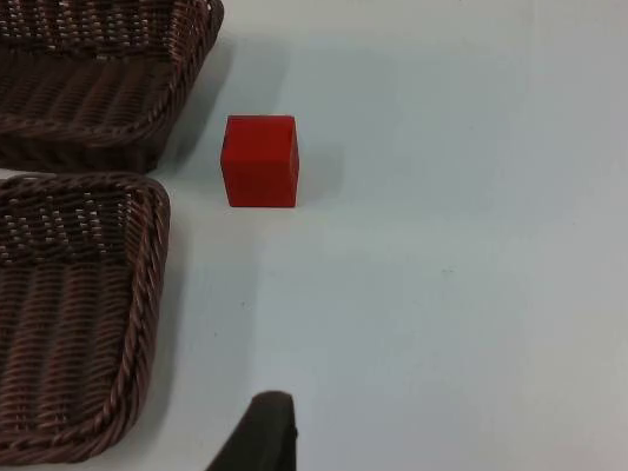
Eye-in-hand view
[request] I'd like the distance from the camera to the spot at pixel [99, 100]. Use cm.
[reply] 60.2 centimeters
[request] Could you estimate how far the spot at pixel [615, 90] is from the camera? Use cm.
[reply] 59.7 centimeters
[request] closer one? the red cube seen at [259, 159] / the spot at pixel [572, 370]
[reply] The spot at pixel [572, 370]
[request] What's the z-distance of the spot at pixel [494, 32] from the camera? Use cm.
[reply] 66.0 centimeters
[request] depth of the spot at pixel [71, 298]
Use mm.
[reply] 473 millimeters
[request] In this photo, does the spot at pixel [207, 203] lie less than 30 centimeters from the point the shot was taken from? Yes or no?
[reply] No
